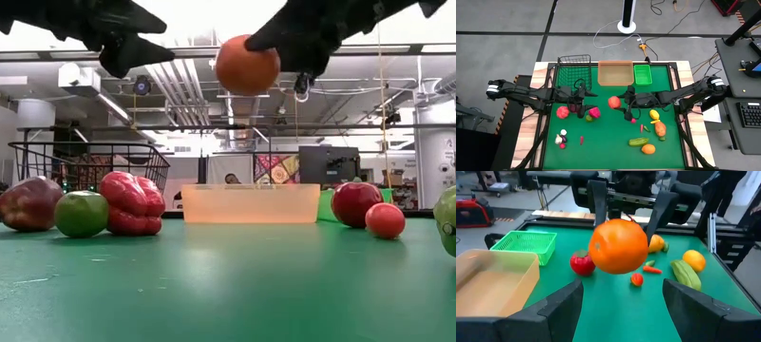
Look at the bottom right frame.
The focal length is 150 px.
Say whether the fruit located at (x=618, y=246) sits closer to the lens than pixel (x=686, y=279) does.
Yes.
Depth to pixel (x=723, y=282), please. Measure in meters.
0.436 m.
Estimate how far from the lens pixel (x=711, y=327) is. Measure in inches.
2.5 in.
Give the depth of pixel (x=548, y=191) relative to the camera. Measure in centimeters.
361.7 cm.
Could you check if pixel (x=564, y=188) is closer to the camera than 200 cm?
No.
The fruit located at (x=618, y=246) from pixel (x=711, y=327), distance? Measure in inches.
4.5 in.
